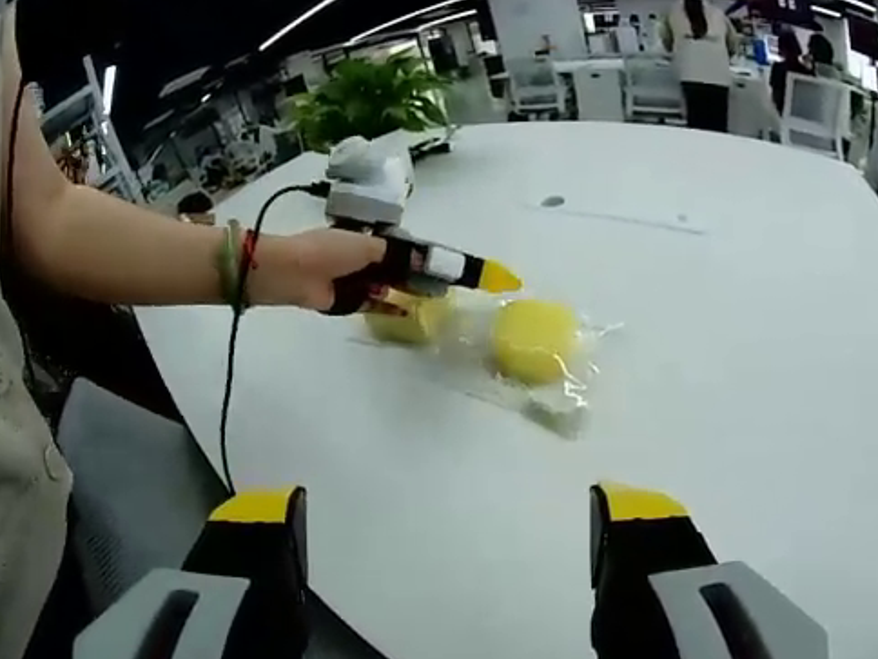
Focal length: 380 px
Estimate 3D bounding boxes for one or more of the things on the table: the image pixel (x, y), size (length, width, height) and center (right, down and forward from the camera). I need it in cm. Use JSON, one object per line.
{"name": "yellow round object", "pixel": [534, 342], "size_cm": [7.4, 7.2, 4.2], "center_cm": [8.6, 1.6, 33.5]}

